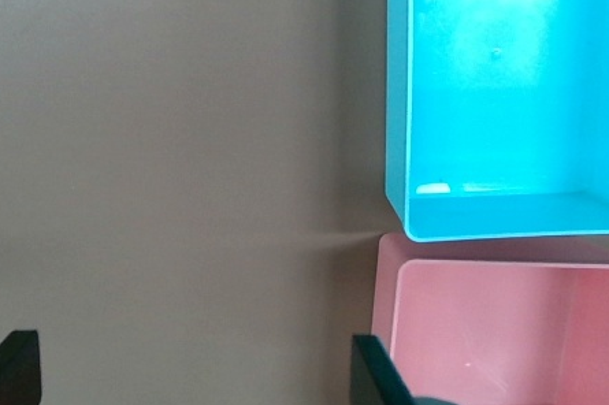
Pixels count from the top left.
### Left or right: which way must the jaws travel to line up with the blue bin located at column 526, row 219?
The blue bin located at column 526, row 219? right.

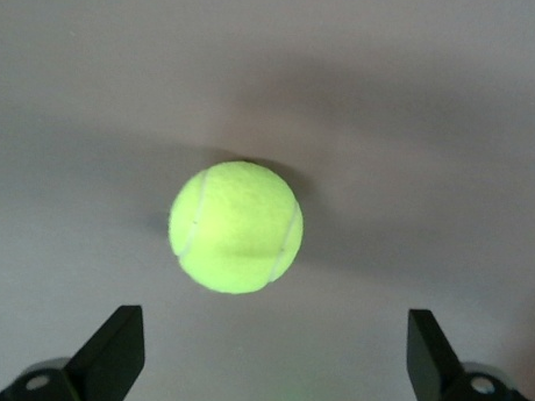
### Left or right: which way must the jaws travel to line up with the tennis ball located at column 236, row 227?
The tennis ball located at column 236, row 227? left.

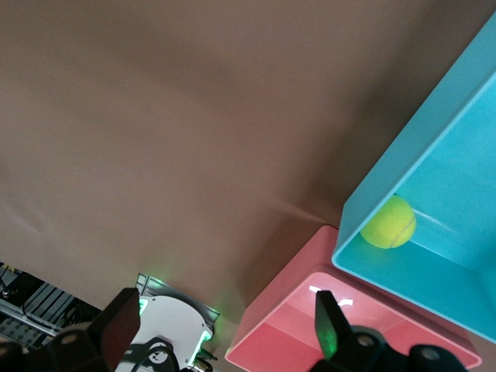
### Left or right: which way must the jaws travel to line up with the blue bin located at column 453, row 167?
The blue bin located at column 453, row 167? right.

